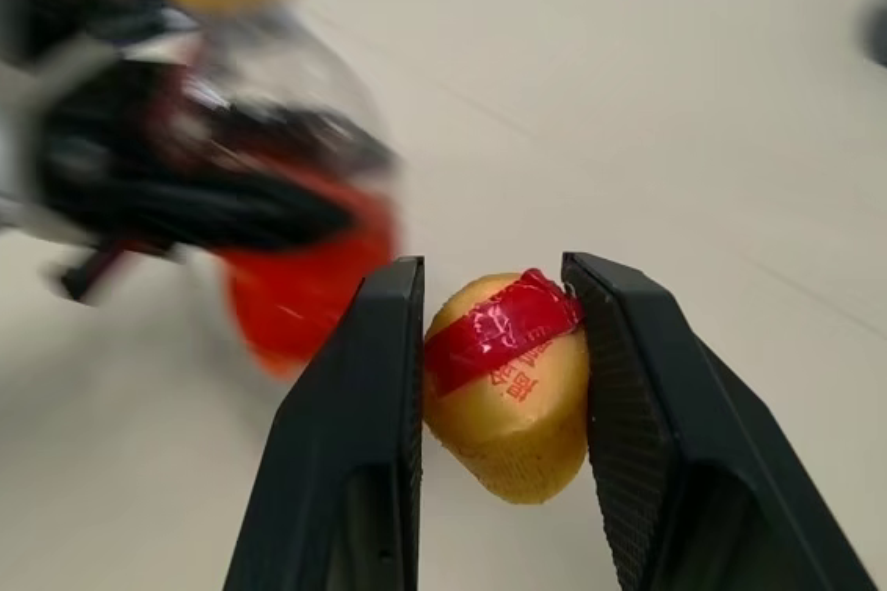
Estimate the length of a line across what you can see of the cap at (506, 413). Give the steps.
Actual size: about 3.3 cm
Edge pixels: (506, 273), (506, 500)
Apparent size = 500 - 273 = 227 px
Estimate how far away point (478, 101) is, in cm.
45.4
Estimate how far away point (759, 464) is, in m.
0.060
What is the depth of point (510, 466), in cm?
8.4
